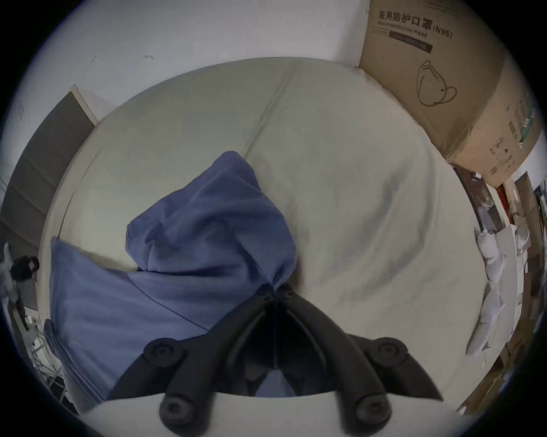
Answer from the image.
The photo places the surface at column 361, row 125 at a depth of 205 millimetres.
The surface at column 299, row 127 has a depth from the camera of 199 millimetres.
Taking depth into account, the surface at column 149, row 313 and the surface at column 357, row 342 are 163 millimetres apart.
